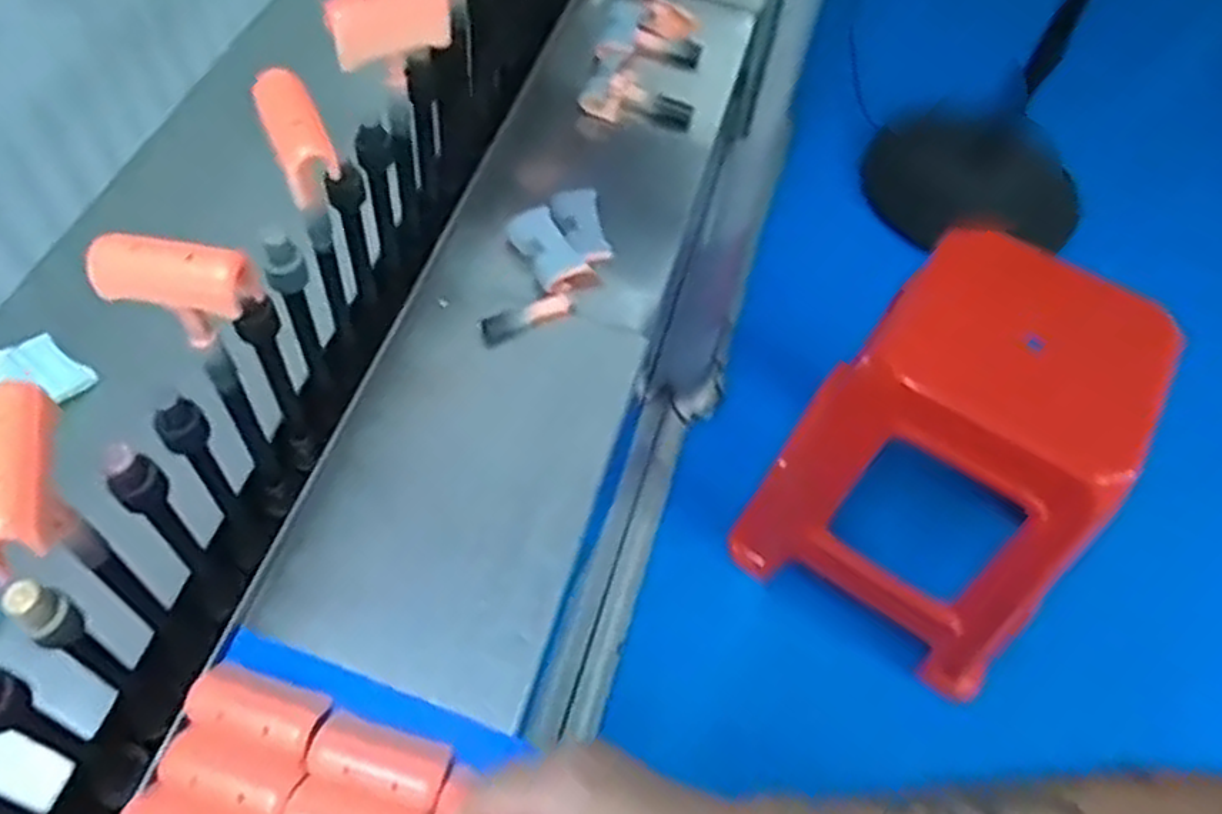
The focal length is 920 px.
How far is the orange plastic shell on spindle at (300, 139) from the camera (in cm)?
52.4
